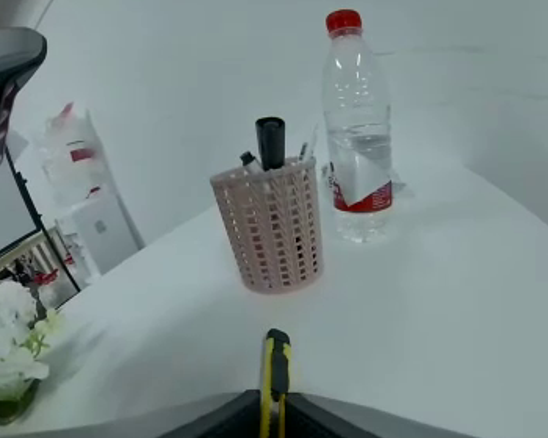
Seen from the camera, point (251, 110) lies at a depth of 73 cm.
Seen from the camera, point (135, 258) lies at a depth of 33 cm.
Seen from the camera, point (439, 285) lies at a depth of 16 cm.
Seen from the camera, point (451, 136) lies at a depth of 54 cm.
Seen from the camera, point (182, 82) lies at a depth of 78 cm.
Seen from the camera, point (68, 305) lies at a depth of 24 cm.
